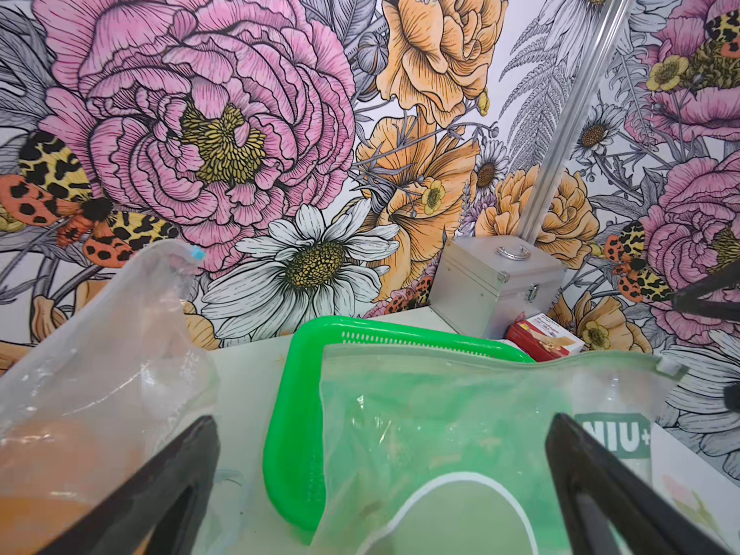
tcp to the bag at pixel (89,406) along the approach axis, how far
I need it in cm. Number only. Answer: 6.0
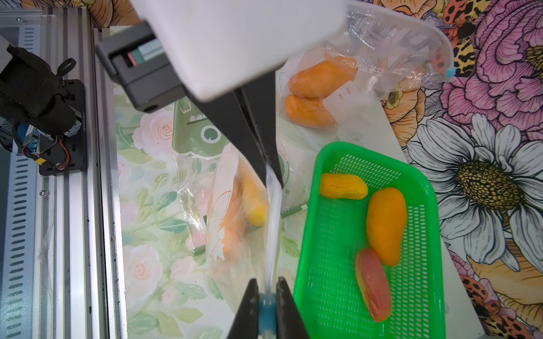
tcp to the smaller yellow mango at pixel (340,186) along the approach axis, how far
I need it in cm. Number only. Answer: 29.4
